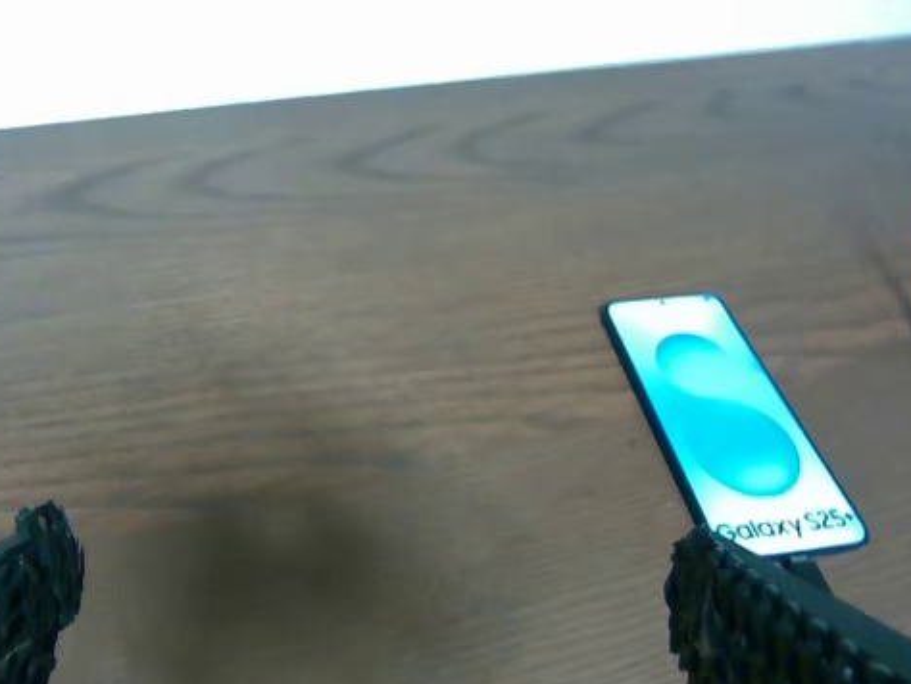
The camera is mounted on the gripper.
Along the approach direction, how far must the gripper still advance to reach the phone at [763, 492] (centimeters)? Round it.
Roughly 16 centimeters.
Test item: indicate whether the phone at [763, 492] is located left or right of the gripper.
Right.
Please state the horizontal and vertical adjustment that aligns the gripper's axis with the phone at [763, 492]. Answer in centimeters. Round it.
Right: 18 centimeters / down: 12 centimeters.
